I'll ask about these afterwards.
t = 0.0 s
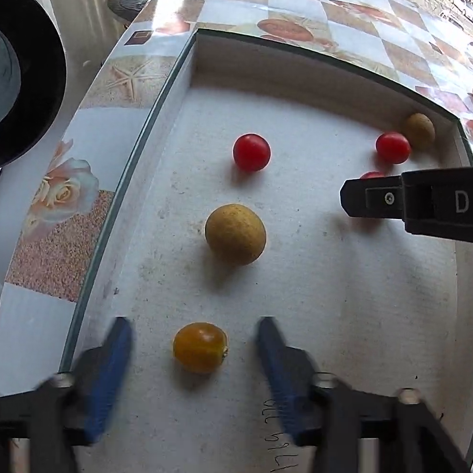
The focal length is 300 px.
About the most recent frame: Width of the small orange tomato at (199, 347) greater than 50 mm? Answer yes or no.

no

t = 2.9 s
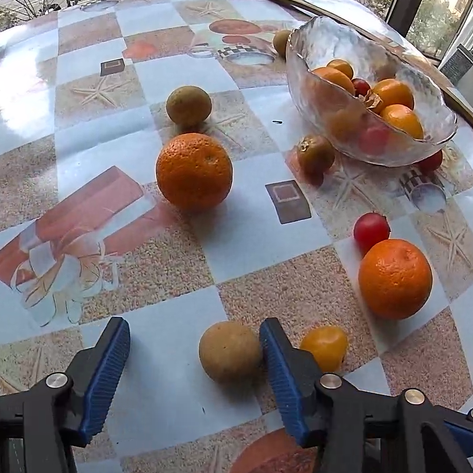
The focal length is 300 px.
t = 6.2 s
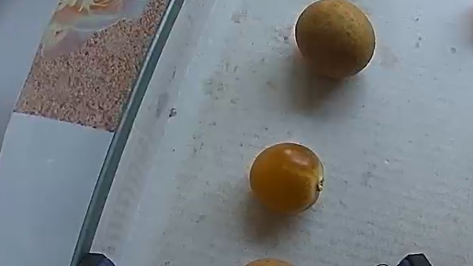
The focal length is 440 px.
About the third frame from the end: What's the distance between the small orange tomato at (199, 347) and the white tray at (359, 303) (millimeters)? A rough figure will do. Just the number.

84

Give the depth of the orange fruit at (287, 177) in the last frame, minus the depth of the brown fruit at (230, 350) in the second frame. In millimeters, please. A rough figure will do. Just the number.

23

